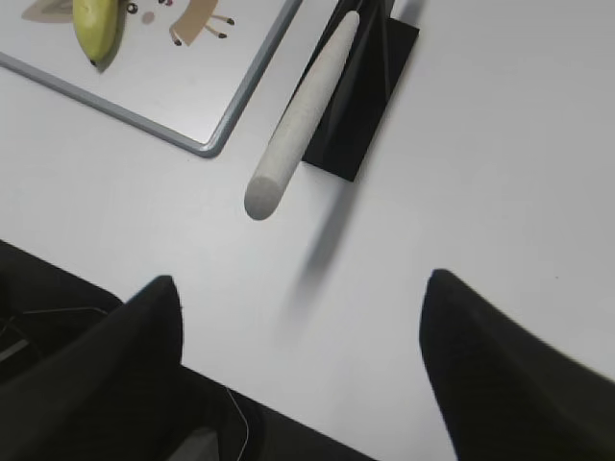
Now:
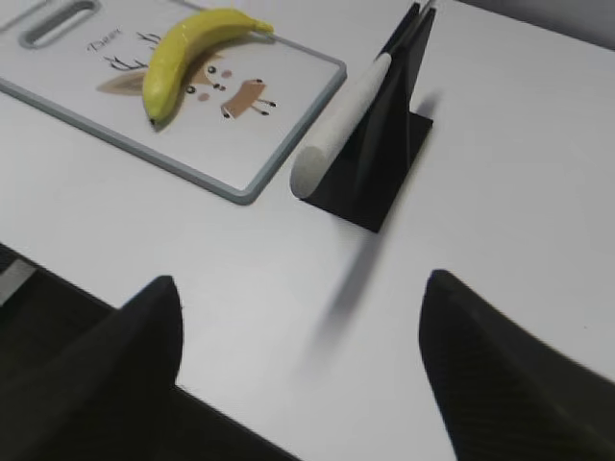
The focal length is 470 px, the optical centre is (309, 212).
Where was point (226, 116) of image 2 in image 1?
[177, 44]
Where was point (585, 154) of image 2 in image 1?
[587, 62]
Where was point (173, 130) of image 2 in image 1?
[118, 67]
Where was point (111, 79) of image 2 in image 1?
[38, 1]
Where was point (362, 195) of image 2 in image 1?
[336, 139]
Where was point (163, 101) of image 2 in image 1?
[101, 36]
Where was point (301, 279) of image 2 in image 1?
[275, 240]
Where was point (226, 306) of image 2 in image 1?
[203, 276]
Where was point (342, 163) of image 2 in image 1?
hidden
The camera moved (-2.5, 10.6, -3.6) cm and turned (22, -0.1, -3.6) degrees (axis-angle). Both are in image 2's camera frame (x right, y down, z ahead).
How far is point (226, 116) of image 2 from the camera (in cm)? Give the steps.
Same point in image 1: (177, 44)
Lens distortion: small
Without the rotation = (177, 44) rotated by (-22, 0.1, 3.6) degrees = (190, 224)
Shift in y = 224 - 116 = 108 px
Pixels from centre = 224 - 212 = 12 px
Depth = (focal length * move down - pixels from centre * move ahead) / shift = (470 * 10.6 - 12 * (-3.6)) / 108 = (4982 - (-43.2)) / 108 = 5025.2 / 108 = 46.5 cm
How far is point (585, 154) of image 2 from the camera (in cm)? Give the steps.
Same point in image 1: (587, 62)
Lens distortion: small
Without the rotation = (587, 62) rotated by (-22, 0.1, 3.6) degrees = (580, 264)
Shift in y = 264 - 154 = 110 px
Pixels from centre = 264 - 212 = 52 px
Depth = (focal length * move down - pixels from centre * move ahead) / shift = (470 * 10.6 - 52 * (-3.6)) / 110 = (4982 - (-187.2)) / 110 = 5169.2 / 110 = 47.0 cm
